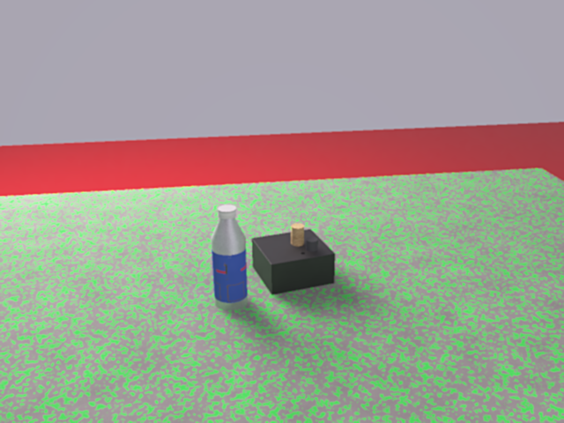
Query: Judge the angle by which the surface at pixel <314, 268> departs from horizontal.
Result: 90 degrees
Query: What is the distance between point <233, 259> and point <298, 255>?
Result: 14.4 cm
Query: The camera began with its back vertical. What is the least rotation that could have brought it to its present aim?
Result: 23 degrees
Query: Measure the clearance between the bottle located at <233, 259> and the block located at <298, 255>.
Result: 4.5 cm
